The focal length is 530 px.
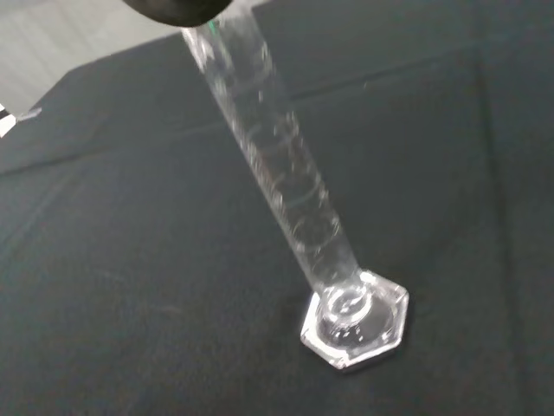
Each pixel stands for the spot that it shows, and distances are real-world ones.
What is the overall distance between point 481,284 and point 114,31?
1.887 meters

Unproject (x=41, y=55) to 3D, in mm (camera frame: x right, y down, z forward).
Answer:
(-902, -585, 2030)

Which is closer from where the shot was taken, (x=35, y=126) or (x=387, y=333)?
(x=387, y=333)

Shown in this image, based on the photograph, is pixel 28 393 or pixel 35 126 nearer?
pixel 28 393

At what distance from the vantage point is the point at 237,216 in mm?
418

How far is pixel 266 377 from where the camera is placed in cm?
29.4

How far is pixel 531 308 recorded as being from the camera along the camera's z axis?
0.263 m

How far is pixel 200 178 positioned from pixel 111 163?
0.155 m

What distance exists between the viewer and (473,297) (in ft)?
0.918

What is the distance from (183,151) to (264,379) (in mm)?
305

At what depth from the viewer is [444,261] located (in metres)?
0.304

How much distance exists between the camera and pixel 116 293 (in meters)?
0.406

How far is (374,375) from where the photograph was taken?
26.8cm

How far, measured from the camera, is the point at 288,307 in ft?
1.068

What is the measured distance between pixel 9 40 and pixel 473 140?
2088 mm

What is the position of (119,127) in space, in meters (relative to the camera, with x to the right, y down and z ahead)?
(-0.197, -0.100, 0.657)

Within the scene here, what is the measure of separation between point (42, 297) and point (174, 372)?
178 mm

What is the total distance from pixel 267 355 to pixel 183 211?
0.187 meters

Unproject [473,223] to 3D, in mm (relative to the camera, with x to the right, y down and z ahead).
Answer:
(115, 9, 317)

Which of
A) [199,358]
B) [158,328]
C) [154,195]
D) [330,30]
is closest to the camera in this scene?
[199,358]

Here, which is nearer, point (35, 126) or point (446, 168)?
point (446, 168)

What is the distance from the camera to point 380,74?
0.500 metres

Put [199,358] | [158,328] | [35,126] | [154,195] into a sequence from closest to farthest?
[199,358], [158,328], [154,195], [35,126]
